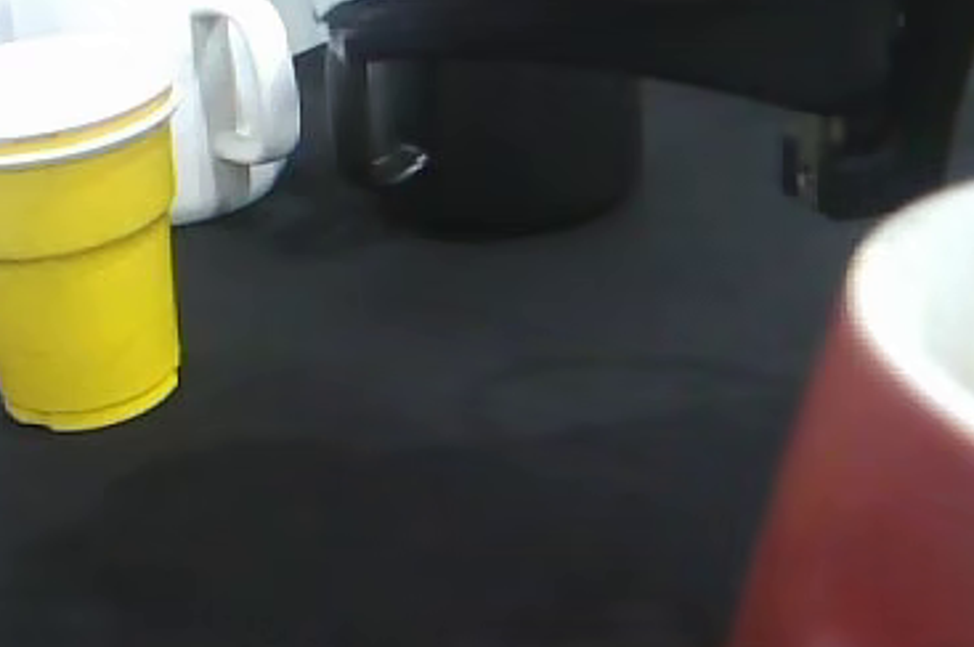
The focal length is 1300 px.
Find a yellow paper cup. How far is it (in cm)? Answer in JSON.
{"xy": [35, 144], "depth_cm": 28.9}
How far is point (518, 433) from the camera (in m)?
0.308
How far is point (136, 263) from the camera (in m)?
0.319
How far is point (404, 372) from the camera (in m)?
0.338
